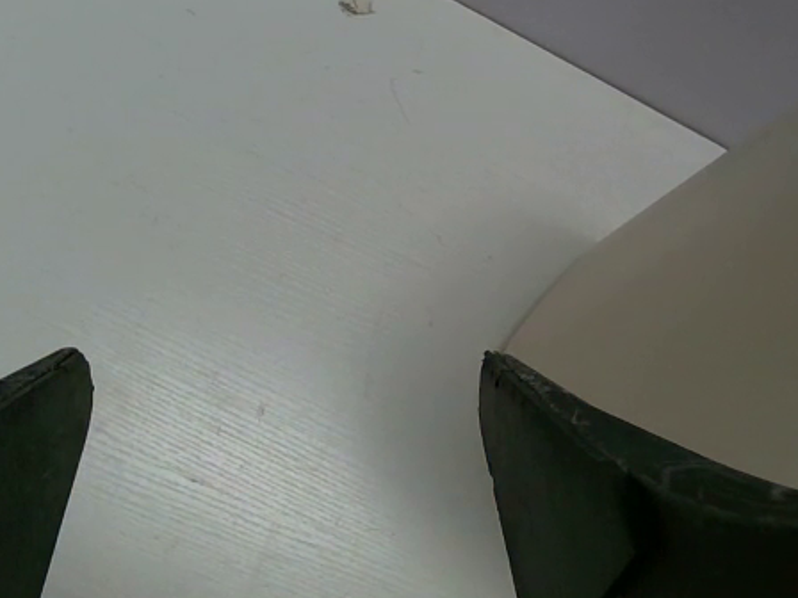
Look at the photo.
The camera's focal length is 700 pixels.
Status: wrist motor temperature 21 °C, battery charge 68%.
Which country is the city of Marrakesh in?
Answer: Marrakesh is in Morocco.
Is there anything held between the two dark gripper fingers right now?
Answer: No, nothing is between them.
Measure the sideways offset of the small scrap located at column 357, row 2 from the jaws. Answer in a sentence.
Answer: I need to move sideways to line up with the small scrap located at column 357, row 2, and the move is 0.039 m right.
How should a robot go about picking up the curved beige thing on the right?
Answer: Grip it gently by its edge and lift slowly, in case it is fragile or has something on it.
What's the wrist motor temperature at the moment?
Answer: 21 °C
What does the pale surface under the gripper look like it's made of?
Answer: Possibly white-painted wood or laminate
